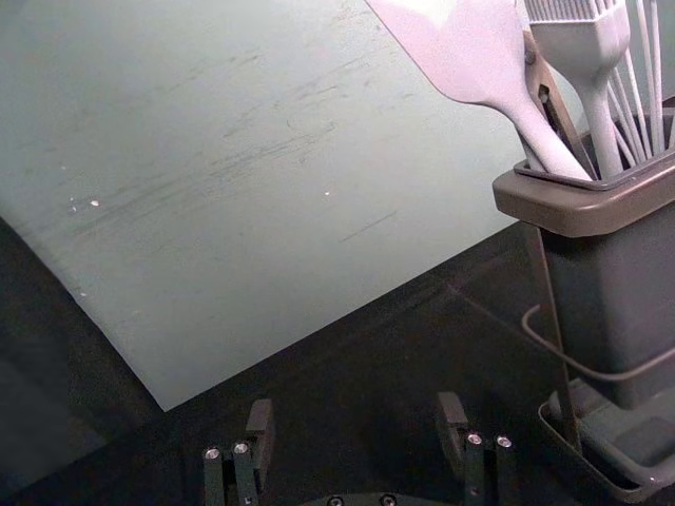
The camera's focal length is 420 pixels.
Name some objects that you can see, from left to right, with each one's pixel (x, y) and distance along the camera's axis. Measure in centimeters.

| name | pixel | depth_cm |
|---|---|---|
| white silicone spatula | [473, 51] | 18.6 |
| white silicone brush | [585, 40] | 16.9 |
| dark gray utensil holder | [609, 246] | 20.8 |

